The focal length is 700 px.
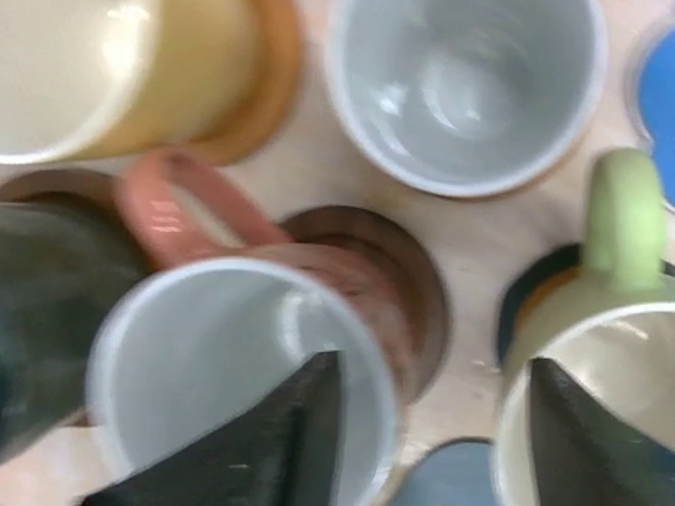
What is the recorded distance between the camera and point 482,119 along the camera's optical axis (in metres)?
0.262

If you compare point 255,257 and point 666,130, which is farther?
point 666,130

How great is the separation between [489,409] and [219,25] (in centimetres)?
17.3

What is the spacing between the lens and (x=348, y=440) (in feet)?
0.622

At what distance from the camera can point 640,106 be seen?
0.246m

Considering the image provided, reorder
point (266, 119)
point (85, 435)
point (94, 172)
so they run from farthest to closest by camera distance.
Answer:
point (85, 435), point (94, 172), point (266, 119)

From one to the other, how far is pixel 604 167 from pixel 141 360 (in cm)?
13.4

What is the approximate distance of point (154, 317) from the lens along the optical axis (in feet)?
0.625

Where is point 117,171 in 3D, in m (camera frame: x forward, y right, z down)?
(0.302, -0.088, -0.033)

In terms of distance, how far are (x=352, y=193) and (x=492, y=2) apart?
0.108 meters

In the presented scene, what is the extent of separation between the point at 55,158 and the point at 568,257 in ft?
0.579

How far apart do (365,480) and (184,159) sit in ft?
0.368

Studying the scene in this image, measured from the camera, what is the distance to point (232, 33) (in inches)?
8.95

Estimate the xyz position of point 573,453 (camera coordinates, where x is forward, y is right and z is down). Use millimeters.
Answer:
(92, 32, 28)

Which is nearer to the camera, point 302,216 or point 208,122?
point 208,122

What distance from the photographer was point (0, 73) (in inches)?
8.37

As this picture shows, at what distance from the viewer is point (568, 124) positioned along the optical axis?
0.550 ft

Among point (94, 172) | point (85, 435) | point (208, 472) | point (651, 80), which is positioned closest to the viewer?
point (208, 472)

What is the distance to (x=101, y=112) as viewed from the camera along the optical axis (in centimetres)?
17.9

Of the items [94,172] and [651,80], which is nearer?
[651,80]

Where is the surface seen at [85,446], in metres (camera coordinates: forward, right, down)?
(0.328, -0.112, 0.088)

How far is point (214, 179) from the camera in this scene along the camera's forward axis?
0.241 m

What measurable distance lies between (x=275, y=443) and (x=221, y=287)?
10.9 cm
